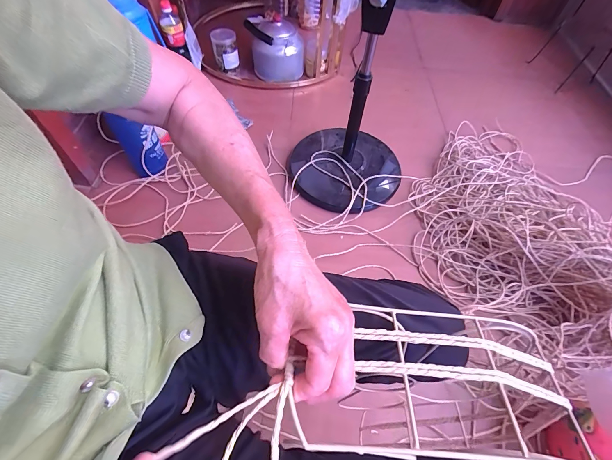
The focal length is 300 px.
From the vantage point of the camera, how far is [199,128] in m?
0.278

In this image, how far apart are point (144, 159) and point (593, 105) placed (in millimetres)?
1617

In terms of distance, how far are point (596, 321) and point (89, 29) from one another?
0.948 m

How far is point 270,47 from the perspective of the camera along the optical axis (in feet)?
3.657

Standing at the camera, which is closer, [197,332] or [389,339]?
[389,339]

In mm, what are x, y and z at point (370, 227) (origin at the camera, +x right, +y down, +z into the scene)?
(189, -7, 889)

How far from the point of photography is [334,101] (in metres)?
1.203

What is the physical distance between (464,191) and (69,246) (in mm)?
960

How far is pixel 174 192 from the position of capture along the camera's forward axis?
91.3 centimetres

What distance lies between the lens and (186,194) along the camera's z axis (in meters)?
0.912

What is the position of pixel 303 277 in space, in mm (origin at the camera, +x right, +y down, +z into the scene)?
(-2, 36, 229)

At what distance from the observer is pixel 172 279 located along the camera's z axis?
0.342 m

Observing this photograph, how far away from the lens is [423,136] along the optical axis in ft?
3.637

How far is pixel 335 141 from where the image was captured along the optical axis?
1065 mm

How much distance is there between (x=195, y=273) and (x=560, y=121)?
1.483 m

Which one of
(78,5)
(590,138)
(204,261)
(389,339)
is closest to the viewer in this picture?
(78,5)

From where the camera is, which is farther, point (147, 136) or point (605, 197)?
point (605, 197)

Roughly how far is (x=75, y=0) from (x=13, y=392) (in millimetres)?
246

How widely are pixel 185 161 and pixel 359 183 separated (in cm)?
55.4

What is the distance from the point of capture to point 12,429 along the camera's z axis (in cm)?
19.2

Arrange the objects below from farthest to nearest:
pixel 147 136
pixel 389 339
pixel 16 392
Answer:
pixel 147 136
pixel 389 339
pixel 16 392

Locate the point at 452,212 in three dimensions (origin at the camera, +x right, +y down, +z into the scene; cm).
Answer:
(41.0, -4.9, 84.3)
